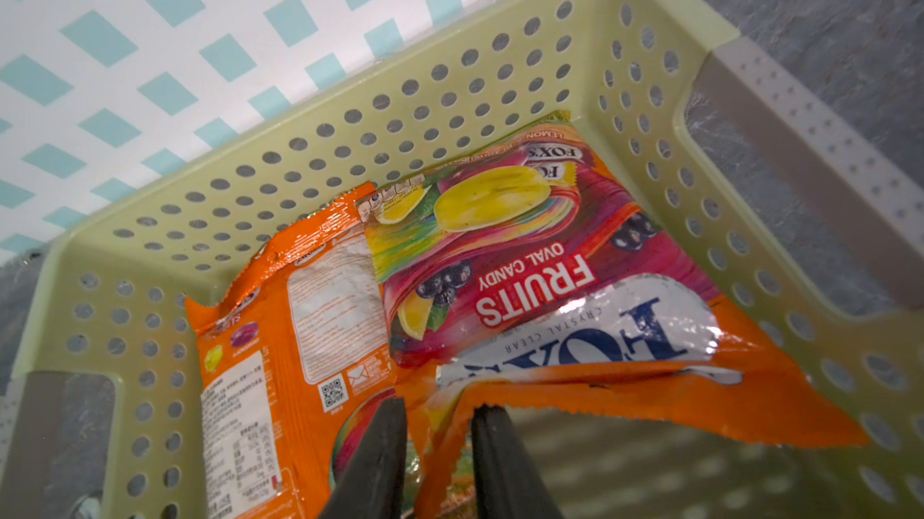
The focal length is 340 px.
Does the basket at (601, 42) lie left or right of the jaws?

Right, as far as I can tell.

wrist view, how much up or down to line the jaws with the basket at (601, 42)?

Go 89 millimeters up.

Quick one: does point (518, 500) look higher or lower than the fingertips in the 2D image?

In the 2D image, point (518, 500) appears lower than the fingertips.

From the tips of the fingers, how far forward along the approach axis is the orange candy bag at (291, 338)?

Roughly 68 millimeters.

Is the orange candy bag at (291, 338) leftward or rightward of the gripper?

For the orange candy bag at (291, 338), it's left.

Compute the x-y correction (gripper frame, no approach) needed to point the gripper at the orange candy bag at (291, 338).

Move 75 millimeters left and 34 millimeters down.

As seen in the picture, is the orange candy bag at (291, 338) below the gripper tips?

No.

